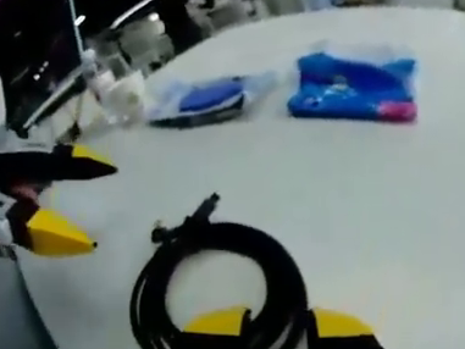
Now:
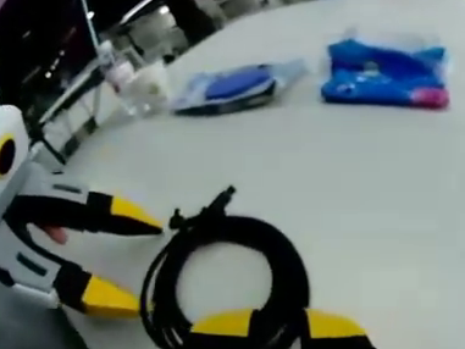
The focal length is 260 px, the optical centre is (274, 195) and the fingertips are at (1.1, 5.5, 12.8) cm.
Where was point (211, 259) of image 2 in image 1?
[199, 267]
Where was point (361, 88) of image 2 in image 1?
[329, 101]
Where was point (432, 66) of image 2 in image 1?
[402, 79]
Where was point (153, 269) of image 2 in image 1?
[140, 281]
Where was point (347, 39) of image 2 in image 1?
[317, 52]
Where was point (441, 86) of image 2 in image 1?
[409, 99]
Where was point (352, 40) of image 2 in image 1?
[322, 54]
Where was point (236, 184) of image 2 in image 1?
[219, 192]
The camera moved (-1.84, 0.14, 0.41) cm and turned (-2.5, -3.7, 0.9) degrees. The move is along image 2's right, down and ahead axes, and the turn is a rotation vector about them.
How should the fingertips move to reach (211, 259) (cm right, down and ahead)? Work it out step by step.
In image 1: (199, 267)
Lens distortion: too large to triangulate
Depth by eye ≈ 17.2 cm
Right of the camera ≈ -4.4 cm
Down from the camera ≈ 4.4 cm
Offset = (right, down, depth) - fingertips = (-4.4, 4.4, 17.2) - (1.1, 5.5, 12.8) = (-5.5, -1.1, 4.4) cm
Would the fingertips close on that exact spot? no
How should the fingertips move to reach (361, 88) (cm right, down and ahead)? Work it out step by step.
In image 1: (329, 101)
Lens distortion: too large to triangulate
Depth by eye ≈ 23.5 cm
Right of the camera ≈ 8.8 cm
Down from the camera ≈ -10.8 cm
Offset = (right, down, depth) - fingertips = (8.8, -10.8, 23.5) - (1.1, 5.5, 12.8) = (7.7, -16.3, 10.7) cm
Would the fingertips close on that exact spot? no
